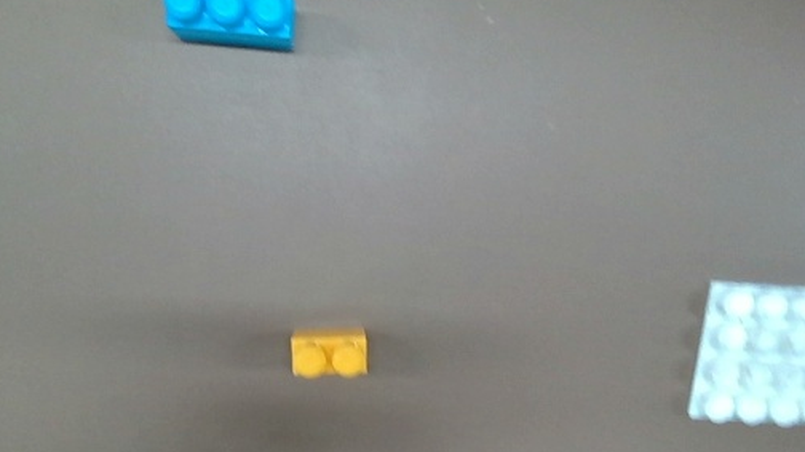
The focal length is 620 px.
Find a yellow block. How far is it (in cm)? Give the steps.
Position in the image: (320, 352)
Edges: (291, 354), (366, 352)
Apparent size = √((366 - 291)² + (354 - 352)²) = 75 px
Physical size ≈ 6.2 cm
Depth = focal length · physical size / apparent size = 620 · 6.2 / 75 = 51.3 cm
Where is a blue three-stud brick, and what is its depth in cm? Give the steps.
Position in the image: (224, 13)
Edges: (165, 8), (292, 22)
Apparent size = √((292 - 165)² + (22 - 8)²) = 128 px
Physical size ≈ 9.3 cm
Depth = focal length · physical size / apparent size = 620 · 9.3 / 128 = 45.0 cm
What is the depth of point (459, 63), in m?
0.514
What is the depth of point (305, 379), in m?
0.560
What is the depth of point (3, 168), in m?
0.516
